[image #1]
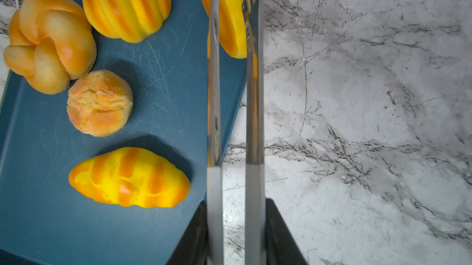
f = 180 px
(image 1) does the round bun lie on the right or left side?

left

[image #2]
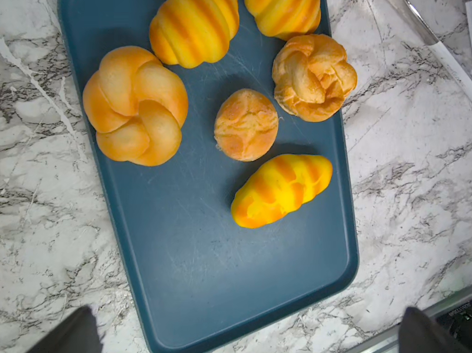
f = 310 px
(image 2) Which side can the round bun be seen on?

right

